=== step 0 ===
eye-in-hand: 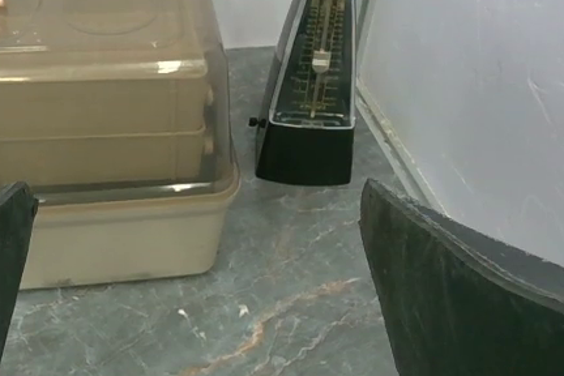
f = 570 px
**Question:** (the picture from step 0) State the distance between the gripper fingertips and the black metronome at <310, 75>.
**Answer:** roughly 0.361 m

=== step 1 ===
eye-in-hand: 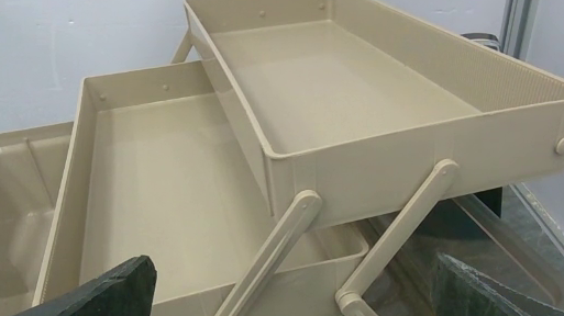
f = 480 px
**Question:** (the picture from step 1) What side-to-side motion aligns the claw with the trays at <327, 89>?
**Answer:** 0.026 m right

